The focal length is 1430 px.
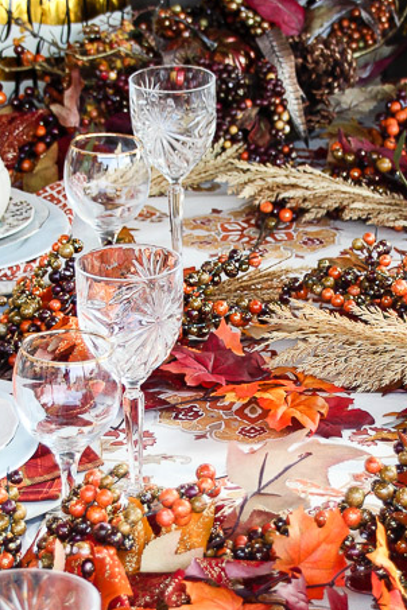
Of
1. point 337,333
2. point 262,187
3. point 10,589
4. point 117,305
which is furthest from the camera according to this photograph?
point 262,187

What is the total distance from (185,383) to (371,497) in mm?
278

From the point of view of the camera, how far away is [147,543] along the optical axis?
956 millimetres

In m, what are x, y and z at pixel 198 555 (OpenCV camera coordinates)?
(0.00, 0.17, 0.95)

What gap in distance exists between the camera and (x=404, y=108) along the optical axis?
1.70 m

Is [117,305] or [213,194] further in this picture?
[213,194]

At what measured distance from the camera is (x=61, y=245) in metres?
1.38

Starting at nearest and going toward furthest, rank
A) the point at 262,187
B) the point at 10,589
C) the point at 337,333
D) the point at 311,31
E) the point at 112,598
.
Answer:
the point at 10,589
the point at 112,598
the point at 337,333
the point at 262,187
the point at 311,31

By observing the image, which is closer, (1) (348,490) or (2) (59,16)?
(1) (348,490)

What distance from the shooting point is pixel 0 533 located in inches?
36.9

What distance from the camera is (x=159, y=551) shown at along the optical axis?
37.5 inches

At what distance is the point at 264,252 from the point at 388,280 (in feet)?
0.77

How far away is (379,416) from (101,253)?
0.94ft

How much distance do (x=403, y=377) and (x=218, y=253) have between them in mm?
387

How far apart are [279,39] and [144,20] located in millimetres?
269

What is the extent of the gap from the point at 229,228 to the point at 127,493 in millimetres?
686

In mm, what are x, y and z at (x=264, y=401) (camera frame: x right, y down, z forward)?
(53, 83, 1224)

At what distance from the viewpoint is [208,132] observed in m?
1.49

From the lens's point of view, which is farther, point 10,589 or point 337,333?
point 337,333

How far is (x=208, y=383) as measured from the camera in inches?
50.1

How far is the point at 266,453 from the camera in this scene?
116 cm

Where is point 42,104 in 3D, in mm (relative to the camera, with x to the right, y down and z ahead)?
(-206, -255, 1874)

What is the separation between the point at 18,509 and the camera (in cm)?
95
